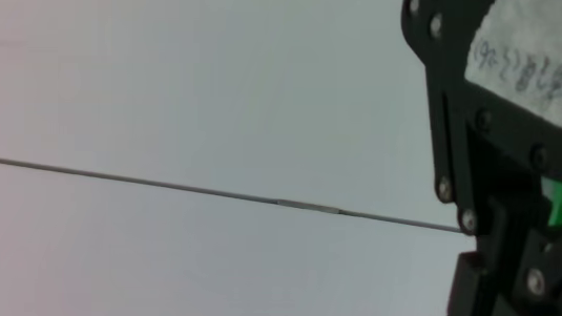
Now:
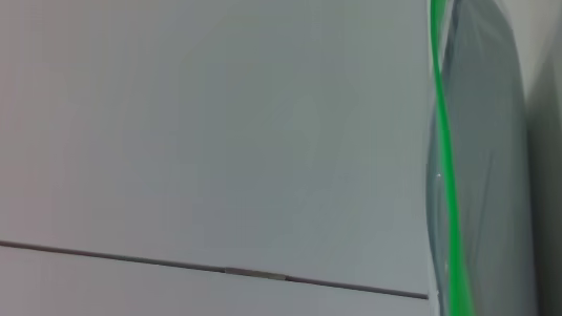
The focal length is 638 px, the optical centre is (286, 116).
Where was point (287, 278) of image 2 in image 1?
[340, 212]
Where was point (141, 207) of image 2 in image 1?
[195, 137]
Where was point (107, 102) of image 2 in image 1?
[161, 31]
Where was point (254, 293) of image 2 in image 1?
[307, 225]
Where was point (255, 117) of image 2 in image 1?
[310, 49]
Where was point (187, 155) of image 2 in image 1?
[240, 87]
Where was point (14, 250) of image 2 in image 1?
[71, 175]
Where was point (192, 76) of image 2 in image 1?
[246, 5]
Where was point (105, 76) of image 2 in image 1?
[158, 4]
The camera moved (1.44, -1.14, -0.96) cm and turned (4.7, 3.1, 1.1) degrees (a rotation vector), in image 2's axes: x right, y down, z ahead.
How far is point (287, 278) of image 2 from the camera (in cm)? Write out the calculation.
Match in image 1: (340, 212)
Lens distortion: small
With the camera's turn undone = (340, 212) rotated by (-4.7, -3.1, -1.1) degrees = (308, 265)
Parallax in x = 308 - 287 = 21 px
Pixels from centre = 308 - 286 = 22 px
Depth = (focal length * move right - pixels from centre * move ahead) / parallax = (638 * 1.44 - 22 * (-0.96)) / 21 = (918.72 - (-21.12)) / 21 = 939.84 / 21 = 44.8 cm
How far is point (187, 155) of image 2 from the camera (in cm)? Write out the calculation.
Match in image 1: (240, 87)
Lens distortion: small
With the camera's turn undone = (240, 87) rotated by (-4.7, -3.1, -1.1) degrees = (205, 141)
Parallax in x = 205 - 187 = 18 px
Pixels from centre = 205 - 286 = -81 px
Depth = (focal length * move right - pixels from centre * move ahead) / parallax = (638 * 1.44 - (-81) * (-0.96)) / 18 = (918.72 - 77.76) / 18 = 840.96 / 18 = 46.7 cm
